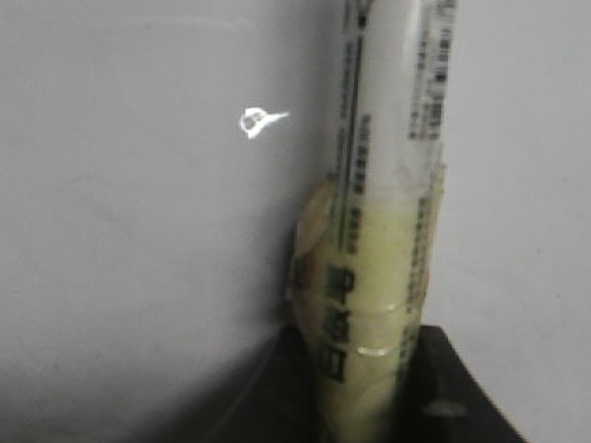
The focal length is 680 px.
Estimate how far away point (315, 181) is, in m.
0.125
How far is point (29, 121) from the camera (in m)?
0.117
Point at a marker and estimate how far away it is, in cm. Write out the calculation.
Pixel: (357, 288)
Edge pixels: (313, 199), (435, 219)
Size in pixels = sqrt((435 - 313)**2 + (219 - 199)**2) = 124 px
True size ~ 1.9 cm
Depth = focal length * true size / size in pixels = 680 * 1.9 / 124 = 10.4 cm
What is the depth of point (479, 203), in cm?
13.6
